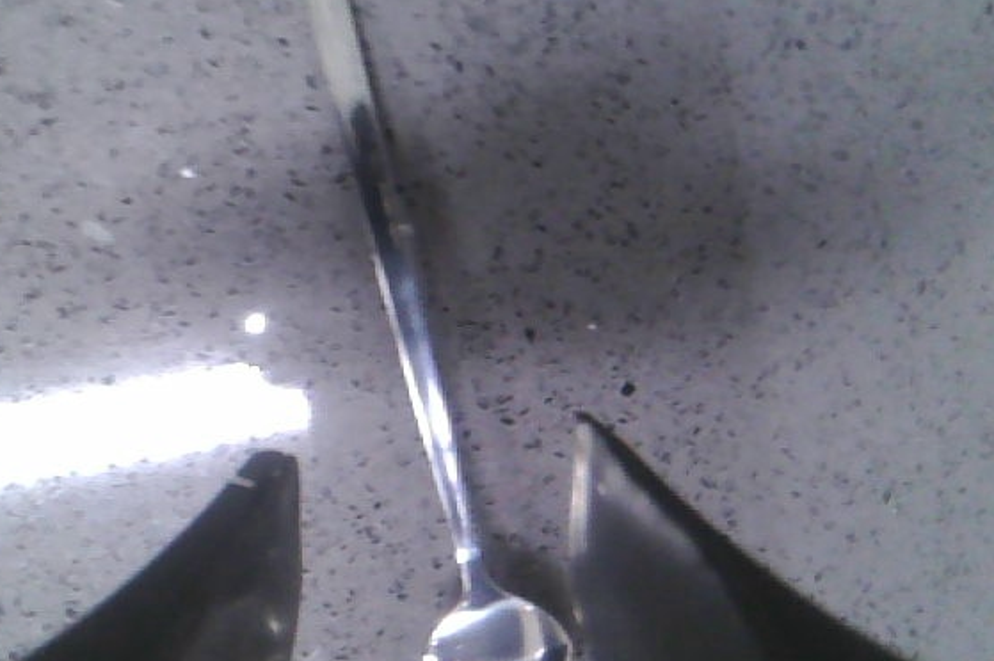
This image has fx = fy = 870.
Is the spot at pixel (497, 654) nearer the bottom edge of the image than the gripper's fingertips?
Yes.
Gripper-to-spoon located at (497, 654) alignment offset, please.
Move the gripper 14mm right and 88mm down.
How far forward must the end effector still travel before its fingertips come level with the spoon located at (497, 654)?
The spoon located at (497, 654) is 66mm ahead.
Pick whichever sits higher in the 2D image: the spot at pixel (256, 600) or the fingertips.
In the 2D image, the fingertips appear higher than the spot at pixel (256, 600).
